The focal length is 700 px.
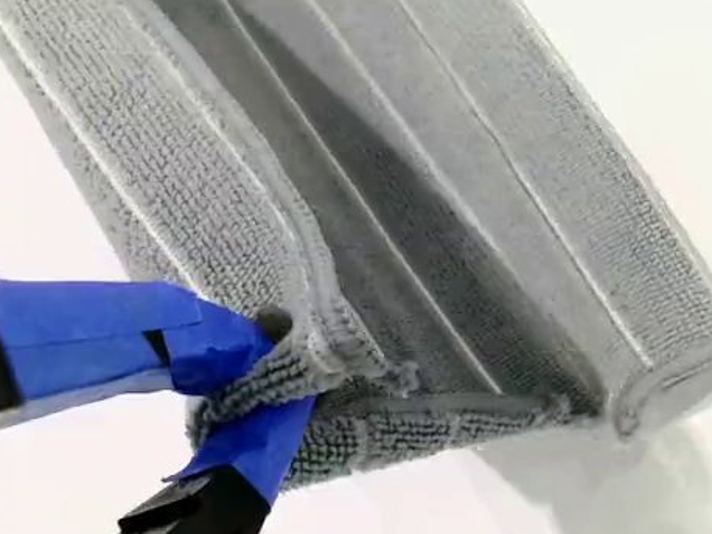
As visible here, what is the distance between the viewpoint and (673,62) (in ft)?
0.561

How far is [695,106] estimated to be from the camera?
0.168 m

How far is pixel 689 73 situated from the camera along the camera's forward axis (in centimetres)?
16.9

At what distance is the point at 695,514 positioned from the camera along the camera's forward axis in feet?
0.551
